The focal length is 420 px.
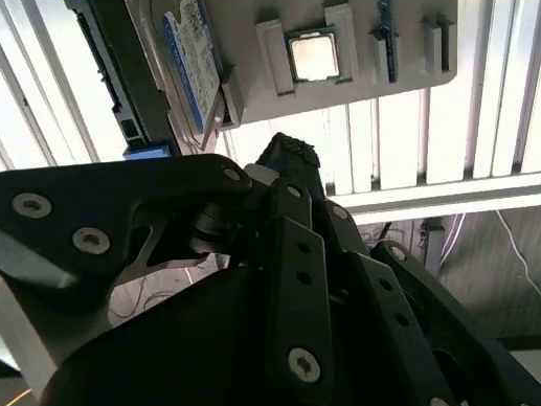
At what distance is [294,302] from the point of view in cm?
7.6

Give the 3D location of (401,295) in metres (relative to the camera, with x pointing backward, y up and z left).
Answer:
(-0.095, -0.021, -0.030)

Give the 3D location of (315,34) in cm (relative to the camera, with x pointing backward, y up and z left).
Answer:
(-28.2, 11.7, -3.1)

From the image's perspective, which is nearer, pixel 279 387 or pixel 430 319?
pixel 279 387

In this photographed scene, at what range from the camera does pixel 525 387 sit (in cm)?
8.8

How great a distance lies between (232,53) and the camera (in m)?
0.296

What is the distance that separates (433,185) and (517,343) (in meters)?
1.750

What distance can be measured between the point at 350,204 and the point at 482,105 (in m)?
0.136

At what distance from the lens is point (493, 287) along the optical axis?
157.8 centimetres

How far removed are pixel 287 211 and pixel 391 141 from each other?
10.31 inches

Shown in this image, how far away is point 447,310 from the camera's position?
0.341 feet

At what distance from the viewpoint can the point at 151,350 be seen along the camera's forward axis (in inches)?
2.48

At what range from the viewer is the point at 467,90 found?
1.052 feet

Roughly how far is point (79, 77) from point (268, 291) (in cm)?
30.6

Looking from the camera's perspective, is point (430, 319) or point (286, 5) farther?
point (286, 5)

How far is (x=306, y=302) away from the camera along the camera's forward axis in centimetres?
7.8

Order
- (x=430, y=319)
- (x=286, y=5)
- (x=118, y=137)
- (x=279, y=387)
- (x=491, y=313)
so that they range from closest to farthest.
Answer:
1. (x=279, y=387)
2. (x=430, y=319)
3. (x=286, y=5)
4. (x=118, y=137)
5. (x=491, y=313)

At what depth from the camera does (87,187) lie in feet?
0.270

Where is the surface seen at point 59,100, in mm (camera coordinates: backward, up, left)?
(-330, 83, 172)

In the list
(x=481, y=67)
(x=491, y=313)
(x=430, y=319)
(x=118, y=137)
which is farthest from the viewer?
(x=491, y=313)

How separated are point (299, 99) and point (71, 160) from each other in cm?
20.8

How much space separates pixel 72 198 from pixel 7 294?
0.066 ft
